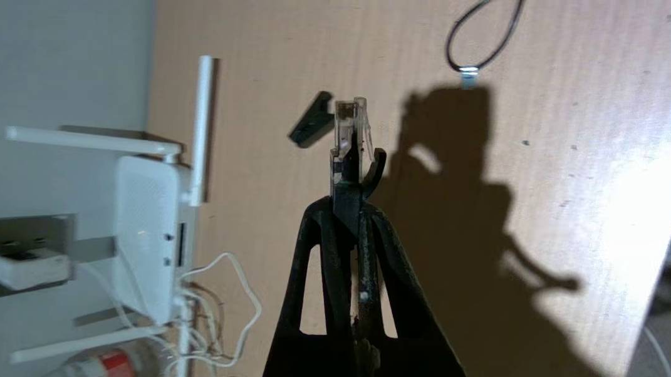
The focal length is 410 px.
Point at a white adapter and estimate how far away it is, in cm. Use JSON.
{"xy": [25, 270], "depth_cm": 44.3}
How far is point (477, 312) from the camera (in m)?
0.340
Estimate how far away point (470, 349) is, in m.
0.345
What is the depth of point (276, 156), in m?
0.441
